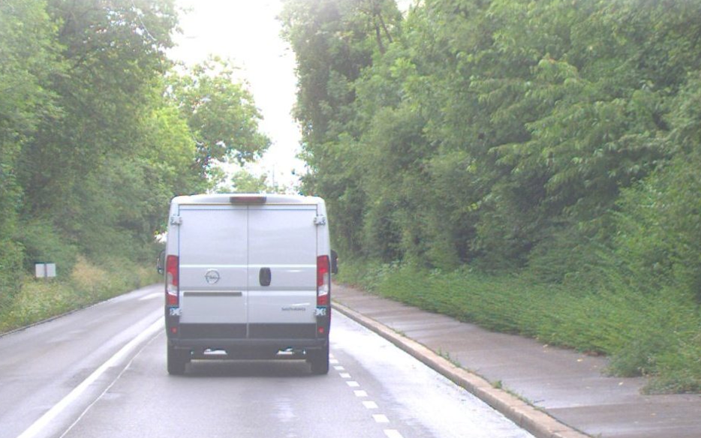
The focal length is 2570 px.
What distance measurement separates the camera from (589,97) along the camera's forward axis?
38.4 meters

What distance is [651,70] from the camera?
35.8 meters

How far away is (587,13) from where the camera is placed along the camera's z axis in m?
37.5

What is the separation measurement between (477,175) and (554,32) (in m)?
12.1

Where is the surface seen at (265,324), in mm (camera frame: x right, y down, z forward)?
(-1015, 1245, 30553)

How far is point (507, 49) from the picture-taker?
4343 cm

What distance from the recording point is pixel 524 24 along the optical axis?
138ft

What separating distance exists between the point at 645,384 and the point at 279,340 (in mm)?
5582

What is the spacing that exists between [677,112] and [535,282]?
1136 cm

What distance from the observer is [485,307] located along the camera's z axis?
4650cm

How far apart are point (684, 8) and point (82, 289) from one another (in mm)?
47571

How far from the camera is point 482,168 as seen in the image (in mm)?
51654

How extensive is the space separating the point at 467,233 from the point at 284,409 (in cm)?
3701

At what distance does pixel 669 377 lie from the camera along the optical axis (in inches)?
1064

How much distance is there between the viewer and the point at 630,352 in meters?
30.1

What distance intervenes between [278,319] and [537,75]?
12.9 m

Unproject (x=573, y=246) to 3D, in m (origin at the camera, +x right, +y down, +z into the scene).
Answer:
(3.62, 0.45, 41.99)

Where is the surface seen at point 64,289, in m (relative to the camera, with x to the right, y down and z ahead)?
(-8.13, 1.97, 72.92)
